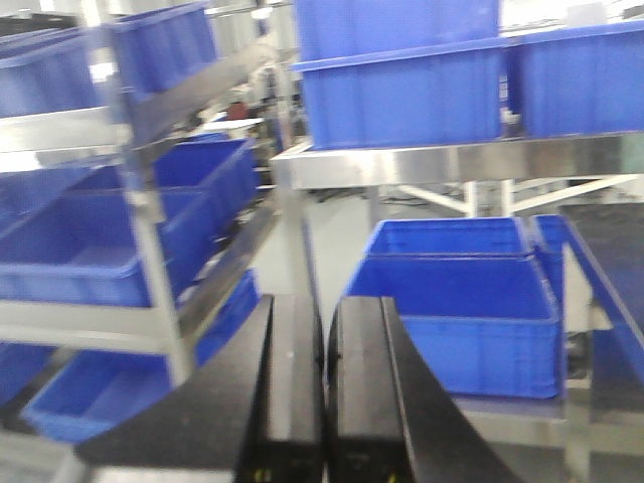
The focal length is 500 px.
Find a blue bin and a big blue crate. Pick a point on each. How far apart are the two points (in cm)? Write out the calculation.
Blue bin: at (334, 27), depth ~ 81.8 cm
Big blue crate: at (358, 106), depth ~ 85.6 cm
Difference in the image plane ~ 12.7 cm
Depth difference = 85.6 - 81.8 = 3.8 cm
Total distance = sqrt(difference in the image plane**2 + depth difference**2) = sqrt(12.7**2 + 3.8**2) = 13.3 cm
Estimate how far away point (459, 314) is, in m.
1.255
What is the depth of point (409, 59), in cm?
81.2
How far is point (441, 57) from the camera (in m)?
0.797
